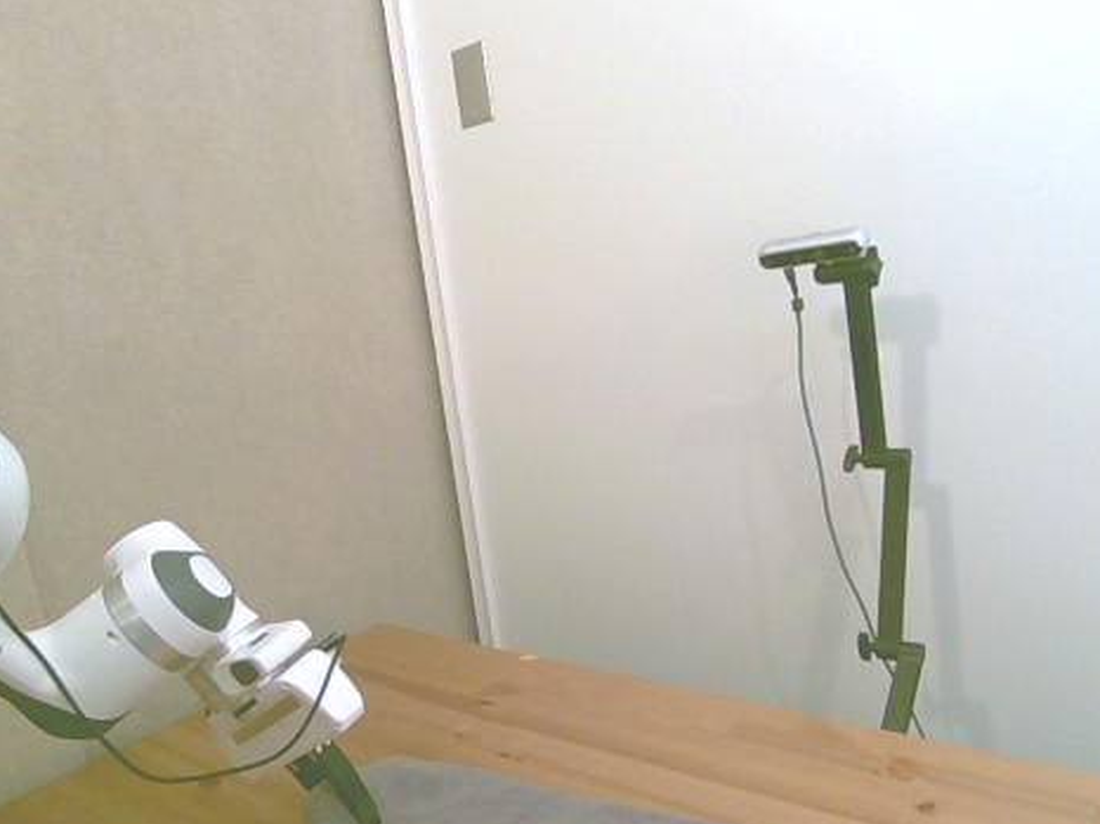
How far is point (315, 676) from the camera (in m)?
0.81
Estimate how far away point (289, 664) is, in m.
0.82
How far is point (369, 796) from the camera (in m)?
0.89
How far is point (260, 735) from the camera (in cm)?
88.3
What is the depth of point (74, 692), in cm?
73.8
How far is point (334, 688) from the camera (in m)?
0.82
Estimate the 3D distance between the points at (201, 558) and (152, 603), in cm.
7.3
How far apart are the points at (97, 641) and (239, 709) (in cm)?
16.6
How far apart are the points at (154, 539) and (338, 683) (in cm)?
20.6
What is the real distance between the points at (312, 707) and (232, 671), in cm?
7.9
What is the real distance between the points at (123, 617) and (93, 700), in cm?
7.2
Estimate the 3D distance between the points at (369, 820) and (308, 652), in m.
0.18
